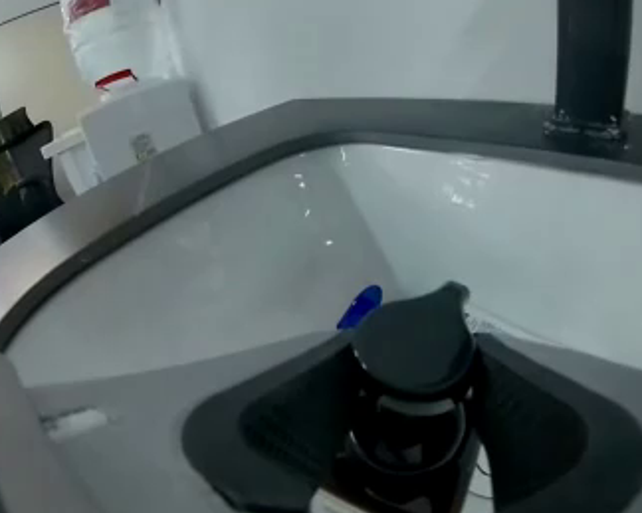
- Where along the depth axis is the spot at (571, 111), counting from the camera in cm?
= 11.3
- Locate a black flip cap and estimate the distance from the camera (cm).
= (415, 355), 7.4 centimeters
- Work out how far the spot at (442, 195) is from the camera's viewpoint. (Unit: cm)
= 17.8
